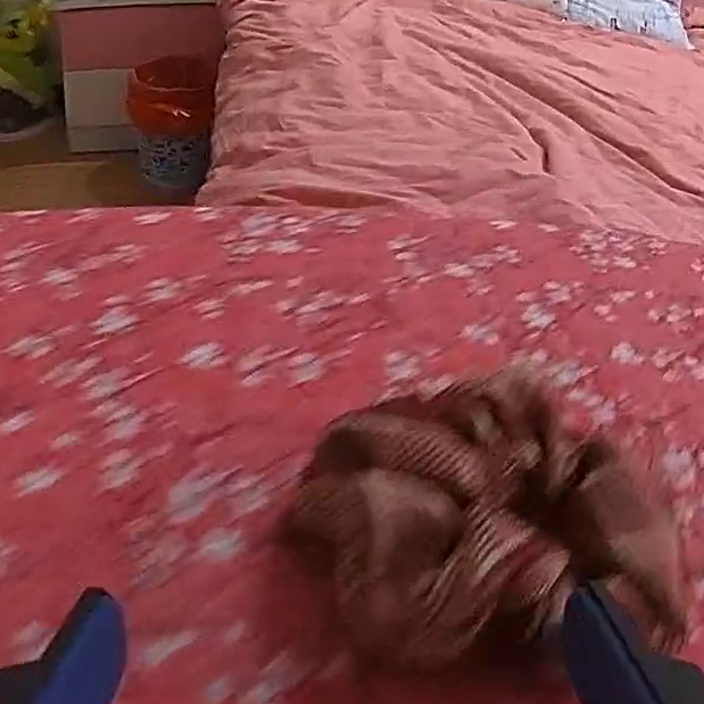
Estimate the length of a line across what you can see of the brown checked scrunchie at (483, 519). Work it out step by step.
Physical size ≈ 9.2 cm
Edge pixels: (283, 537), (663, 499)
Apparent size = √((663 − 283)² + (537 − 499)²) = 382 px
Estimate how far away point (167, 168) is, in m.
1.54
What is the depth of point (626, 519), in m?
0.15
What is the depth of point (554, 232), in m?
0.29
